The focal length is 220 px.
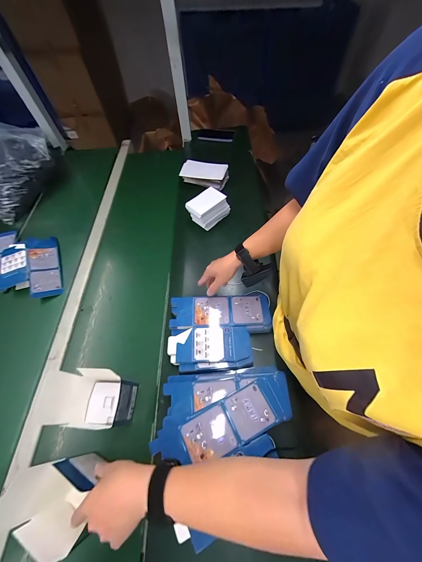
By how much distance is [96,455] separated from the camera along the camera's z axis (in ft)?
1.436

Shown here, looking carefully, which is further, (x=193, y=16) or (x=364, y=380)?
(x=193, y=16)

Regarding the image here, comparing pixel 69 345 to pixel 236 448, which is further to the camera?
pixel 69 345

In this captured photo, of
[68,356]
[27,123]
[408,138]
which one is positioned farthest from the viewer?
[27,123]

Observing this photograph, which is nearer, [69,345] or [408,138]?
[408,138]

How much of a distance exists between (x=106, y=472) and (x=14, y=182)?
898 mm

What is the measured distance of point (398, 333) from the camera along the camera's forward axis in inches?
6.57

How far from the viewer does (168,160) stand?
35.98 inches

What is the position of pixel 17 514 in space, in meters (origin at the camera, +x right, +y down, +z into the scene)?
(-0.353, 0.427, 0.410)

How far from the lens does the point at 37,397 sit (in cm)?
50.1

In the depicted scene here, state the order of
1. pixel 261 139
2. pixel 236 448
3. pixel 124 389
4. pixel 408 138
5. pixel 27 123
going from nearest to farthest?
pixel 408 138 → pixel 236 448 → pixel 124 389 → pixel 261 139 → pixel 27 123

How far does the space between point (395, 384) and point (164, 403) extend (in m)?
0.444

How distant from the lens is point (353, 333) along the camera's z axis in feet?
0.634

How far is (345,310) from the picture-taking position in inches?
7.95

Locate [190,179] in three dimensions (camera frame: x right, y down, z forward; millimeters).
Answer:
(-73, -361, 795)

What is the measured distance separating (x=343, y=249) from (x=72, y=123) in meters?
2.220

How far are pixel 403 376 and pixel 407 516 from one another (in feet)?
0.307

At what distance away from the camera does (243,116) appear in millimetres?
1255

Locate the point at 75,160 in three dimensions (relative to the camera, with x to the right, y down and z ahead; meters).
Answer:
(-0.558, -0.498, 0.927)

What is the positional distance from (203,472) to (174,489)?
0.036m

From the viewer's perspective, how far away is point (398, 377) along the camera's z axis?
6.41 inches

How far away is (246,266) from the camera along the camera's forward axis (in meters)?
0.473

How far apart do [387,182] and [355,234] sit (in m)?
0.047
